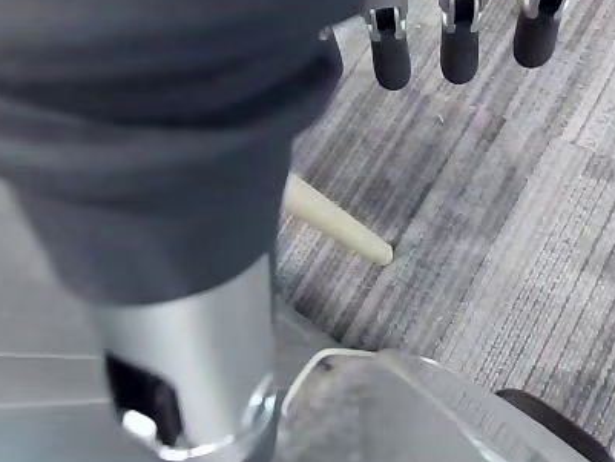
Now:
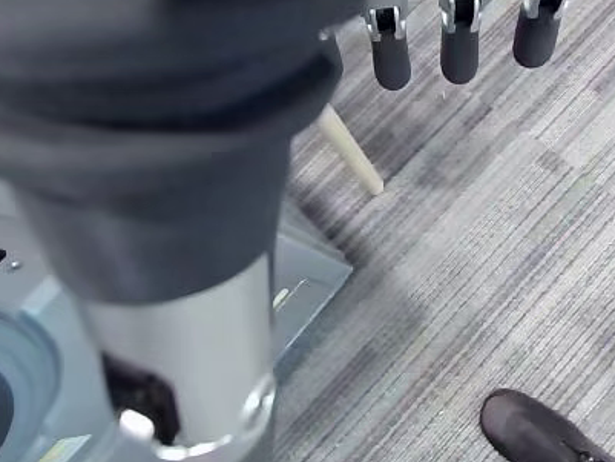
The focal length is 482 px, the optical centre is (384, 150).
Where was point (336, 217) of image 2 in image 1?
[341, 307]
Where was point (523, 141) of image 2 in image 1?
[558, 151]
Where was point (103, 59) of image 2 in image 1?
on the gripper
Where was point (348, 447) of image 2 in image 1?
out of view
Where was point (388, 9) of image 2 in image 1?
on the gripper
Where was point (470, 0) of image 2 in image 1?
on the gripper
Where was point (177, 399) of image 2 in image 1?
on the gripper
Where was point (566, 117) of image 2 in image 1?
[604, 107]
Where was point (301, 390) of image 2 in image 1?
out of view
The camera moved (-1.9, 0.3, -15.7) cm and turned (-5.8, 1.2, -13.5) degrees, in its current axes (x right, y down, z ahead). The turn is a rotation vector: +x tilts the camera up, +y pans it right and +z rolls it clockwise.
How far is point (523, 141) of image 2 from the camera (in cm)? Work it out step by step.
In image 1: (558, 151)
Lens distortion: small
Without the rotation = (558, 151) rotated by (5.8, -1.2, 13.5) degrees = (548, 142)
Shift in x = 548 − 523 = 25 px
Pixels from centre = 548 − 384 = 164 px
Depth = (focal length × move right − pixels from centre × move ahead) ÷ shift = (482 × (-1.9) − 164 × (-15.7)) ÷ 25 = (-915.8 − (-2574.8)) ÷ 25 = 1659 ÷ 25 = 66.4 cm
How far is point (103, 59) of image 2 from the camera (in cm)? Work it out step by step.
In image 1: it moves with the camera, so can't triangulate
Estimated depth ≈ 5.0 cm
